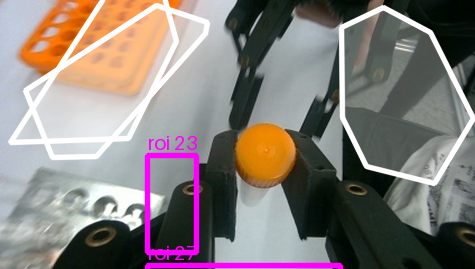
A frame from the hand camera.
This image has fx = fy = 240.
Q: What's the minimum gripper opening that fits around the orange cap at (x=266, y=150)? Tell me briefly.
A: The orange cap at (x=266, y=150): about 22 millimeters.
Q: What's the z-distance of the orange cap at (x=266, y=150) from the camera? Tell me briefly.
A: 86 millimeters.
